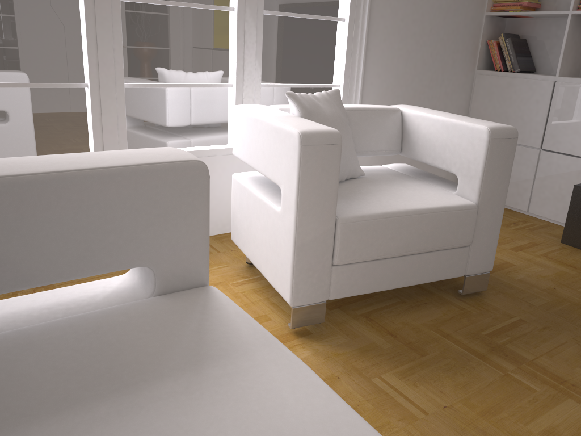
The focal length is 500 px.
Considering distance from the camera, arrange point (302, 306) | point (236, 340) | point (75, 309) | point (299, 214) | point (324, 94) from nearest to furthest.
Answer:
point (236, 340) < point (75, 309) < point (299, 214) < point (302, 306) < point (324, 94)

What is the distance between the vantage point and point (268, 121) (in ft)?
6.77

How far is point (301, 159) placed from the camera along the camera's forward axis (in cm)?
183

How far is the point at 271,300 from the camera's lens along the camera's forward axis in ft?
7.65

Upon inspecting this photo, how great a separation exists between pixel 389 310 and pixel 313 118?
3.07 feet

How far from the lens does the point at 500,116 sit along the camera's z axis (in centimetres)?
388

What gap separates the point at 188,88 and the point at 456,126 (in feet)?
4.68

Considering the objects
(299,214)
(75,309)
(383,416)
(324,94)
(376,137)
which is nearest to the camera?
(75,309)

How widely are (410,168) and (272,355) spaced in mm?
2028

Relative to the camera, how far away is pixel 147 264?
1236 mm

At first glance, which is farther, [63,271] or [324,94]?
[324,94]

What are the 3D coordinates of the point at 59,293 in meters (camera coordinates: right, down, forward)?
(-0.58, 0.22, 1.27)

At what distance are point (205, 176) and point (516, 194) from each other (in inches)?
128

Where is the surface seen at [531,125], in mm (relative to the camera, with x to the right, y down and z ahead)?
(1764, -602, 3684)

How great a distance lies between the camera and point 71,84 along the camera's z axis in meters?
2.42

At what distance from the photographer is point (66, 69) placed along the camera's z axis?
2.40m

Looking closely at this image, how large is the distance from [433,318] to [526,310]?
1.59 ft

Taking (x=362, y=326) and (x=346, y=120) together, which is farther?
(x=346, y=120)

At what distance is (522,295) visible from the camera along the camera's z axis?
252 centimetres

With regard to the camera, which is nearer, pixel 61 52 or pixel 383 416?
pixel 383 416

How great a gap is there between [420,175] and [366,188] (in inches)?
19.6

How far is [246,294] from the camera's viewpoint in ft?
7.78

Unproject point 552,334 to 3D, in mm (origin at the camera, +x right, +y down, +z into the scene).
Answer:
(1134, 549, 2173)
